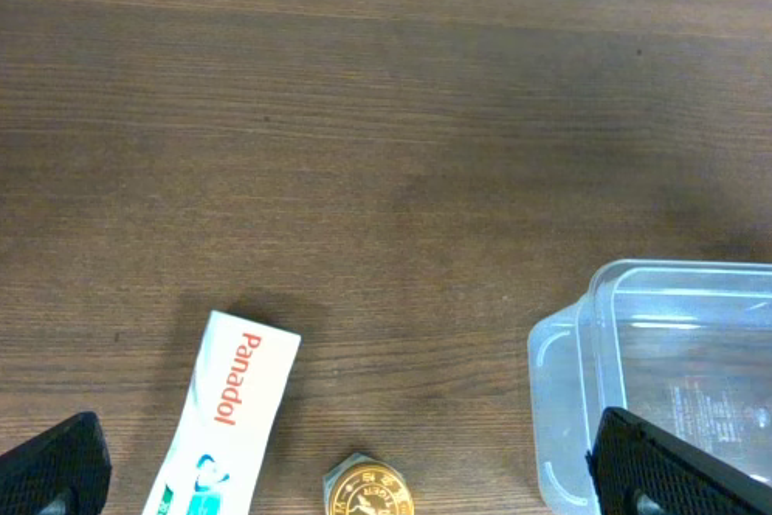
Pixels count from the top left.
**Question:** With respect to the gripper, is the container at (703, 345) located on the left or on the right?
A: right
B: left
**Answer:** A

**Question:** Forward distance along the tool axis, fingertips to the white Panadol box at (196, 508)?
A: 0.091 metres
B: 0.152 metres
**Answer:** A

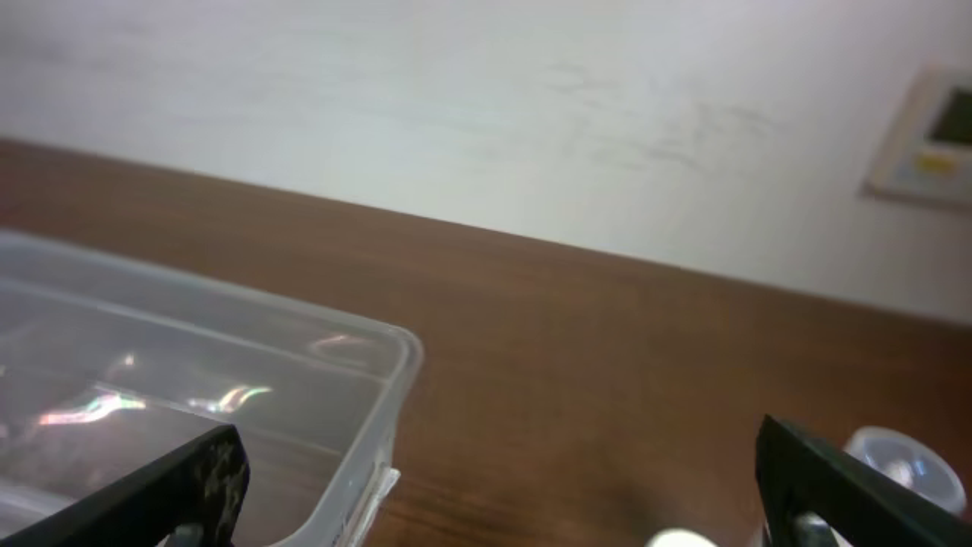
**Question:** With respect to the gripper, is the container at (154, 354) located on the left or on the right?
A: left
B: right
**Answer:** A

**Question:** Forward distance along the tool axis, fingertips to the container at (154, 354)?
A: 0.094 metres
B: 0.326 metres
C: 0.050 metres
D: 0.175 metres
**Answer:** D

